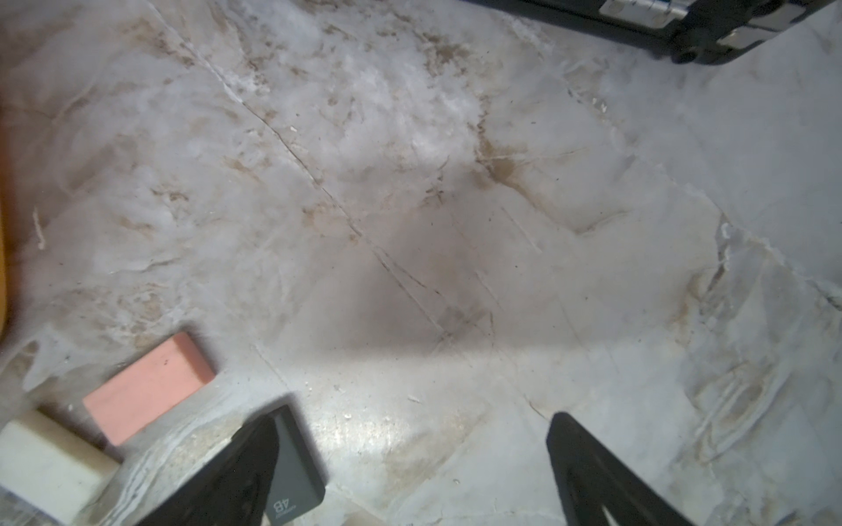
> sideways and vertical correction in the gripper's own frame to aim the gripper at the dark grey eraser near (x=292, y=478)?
Left by 56 millimetres, down by 54 millimetres
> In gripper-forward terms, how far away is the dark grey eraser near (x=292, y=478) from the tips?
16 millimetres
